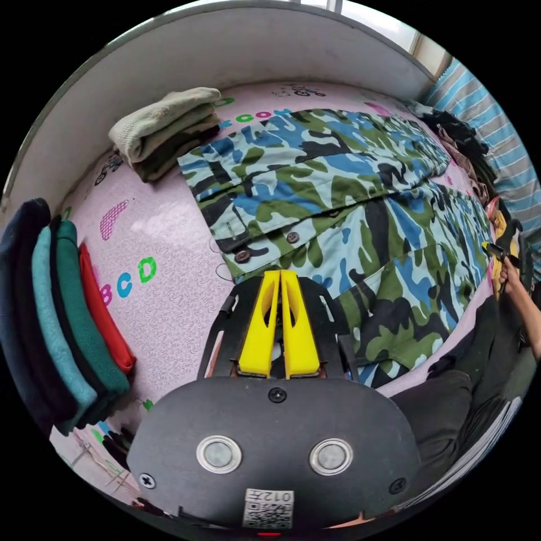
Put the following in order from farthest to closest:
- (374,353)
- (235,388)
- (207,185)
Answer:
1. (207,185)
2. (374,353)
3. (235,388)

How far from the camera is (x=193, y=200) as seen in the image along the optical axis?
0.240 meters

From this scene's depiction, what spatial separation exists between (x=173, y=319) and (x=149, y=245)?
5.38 inches

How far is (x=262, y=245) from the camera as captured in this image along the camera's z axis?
212mm

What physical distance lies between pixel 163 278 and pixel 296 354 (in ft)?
0.782

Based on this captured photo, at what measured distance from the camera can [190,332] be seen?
0.203 metres

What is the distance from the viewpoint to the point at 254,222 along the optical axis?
21.4cm

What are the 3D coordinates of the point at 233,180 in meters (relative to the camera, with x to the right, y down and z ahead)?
(-0.064, -0.156, 0.231)

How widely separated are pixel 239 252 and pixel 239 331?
0.489 feet

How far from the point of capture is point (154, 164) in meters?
0.215

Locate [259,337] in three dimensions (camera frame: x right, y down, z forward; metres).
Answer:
(-0.006, 0.031, 0.074)

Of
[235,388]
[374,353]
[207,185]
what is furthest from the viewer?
[207,185]

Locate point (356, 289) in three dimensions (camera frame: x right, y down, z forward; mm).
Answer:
(113, 20, 196)

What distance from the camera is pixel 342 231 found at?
20.9 cm

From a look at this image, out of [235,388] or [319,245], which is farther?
[319,245]

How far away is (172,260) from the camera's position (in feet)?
0.727

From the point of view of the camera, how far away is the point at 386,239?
0.211m

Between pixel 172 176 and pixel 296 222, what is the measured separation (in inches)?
10.83

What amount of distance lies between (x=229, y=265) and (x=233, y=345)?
0.496ft

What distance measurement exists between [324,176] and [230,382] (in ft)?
0.907

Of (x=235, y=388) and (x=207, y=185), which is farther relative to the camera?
(x=207, y=185)

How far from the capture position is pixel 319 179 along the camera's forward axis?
0.712ft

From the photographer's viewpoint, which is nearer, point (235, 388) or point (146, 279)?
point (235, 388)
